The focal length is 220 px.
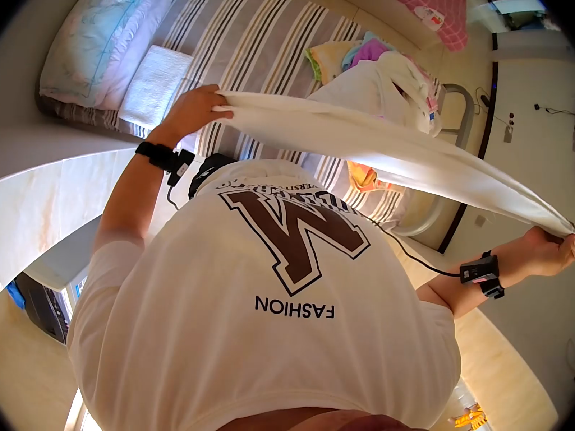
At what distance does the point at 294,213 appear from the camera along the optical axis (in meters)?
0.227

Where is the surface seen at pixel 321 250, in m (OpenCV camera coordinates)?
(0.032, 0.033, 0.204)

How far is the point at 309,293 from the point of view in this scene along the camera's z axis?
0.175 metres

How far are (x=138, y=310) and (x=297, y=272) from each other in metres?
0.137

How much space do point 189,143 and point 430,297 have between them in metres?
0.870

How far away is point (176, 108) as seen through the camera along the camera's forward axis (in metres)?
0.306

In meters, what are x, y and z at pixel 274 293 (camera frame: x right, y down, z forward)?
(-0.010, 0.062, 0.169)

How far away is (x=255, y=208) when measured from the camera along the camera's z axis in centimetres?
21.6

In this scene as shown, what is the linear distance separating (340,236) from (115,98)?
2.979 feet

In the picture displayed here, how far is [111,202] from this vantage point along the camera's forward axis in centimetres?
24.9

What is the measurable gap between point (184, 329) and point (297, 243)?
12.1 cm

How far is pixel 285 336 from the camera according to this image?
0.144m

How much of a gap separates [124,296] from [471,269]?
0.409m

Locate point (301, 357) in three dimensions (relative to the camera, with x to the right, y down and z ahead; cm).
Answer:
(1.1, 10.2, 13.4)

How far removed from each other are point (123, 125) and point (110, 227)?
68.2cm

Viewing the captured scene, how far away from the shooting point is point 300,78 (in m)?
0.712

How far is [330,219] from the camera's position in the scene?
0.236 metres

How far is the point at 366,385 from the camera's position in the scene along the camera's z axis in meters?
0.128
